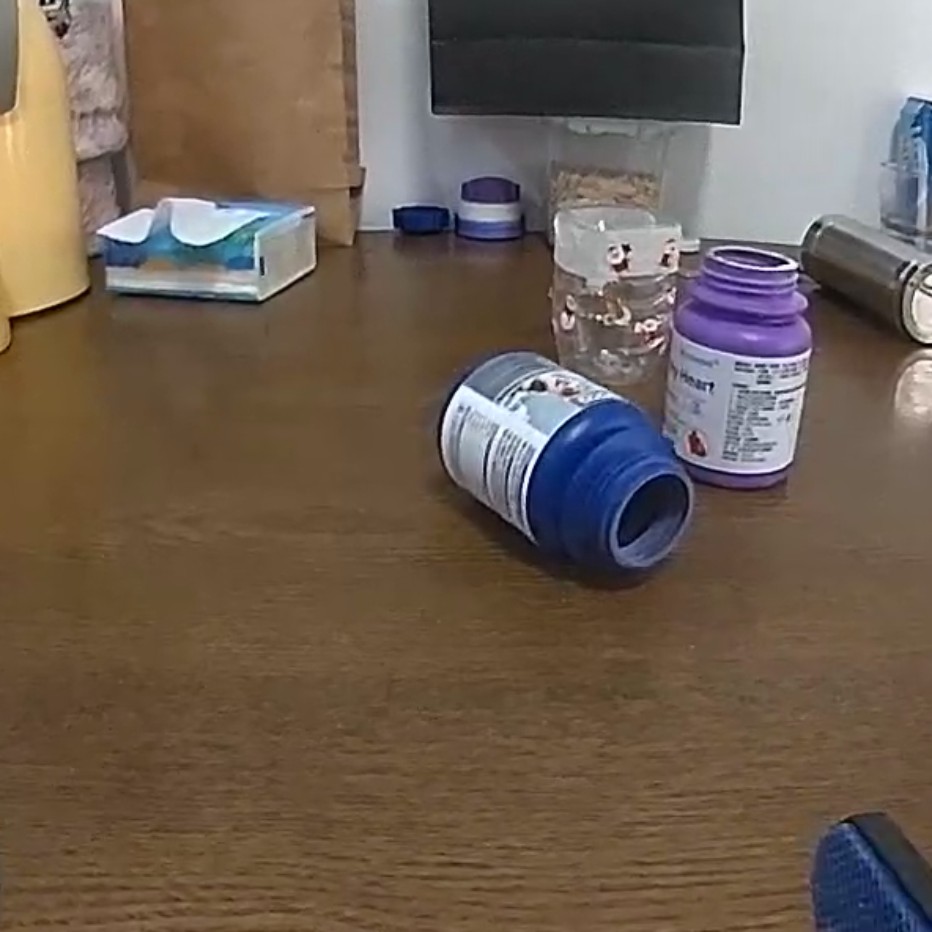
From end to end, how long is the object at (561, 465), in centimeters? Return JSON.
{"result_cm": 10.4}
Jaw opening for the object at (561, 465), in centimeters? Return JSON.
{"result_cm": 6.1}
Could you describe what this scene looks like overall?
A dark brown wooden table holds two open bottles, one standing and one lying on its side, next to a clear patterned cup. Farther back are a tissue pack, a brown paper bag, some caps and a metallic cylinder lying down. Part of a dark blue textured object pokes in at the bottom right corner.
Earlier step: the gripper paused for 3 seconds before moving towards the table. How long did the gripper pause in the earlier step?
It paused for 3 seconds.
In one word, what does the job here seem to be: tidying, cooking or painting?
Tidying
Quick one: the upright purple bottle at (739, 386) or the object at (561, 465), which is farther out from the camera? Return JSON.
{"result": "upright purple bottle"}
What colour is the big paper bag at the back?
Light brown
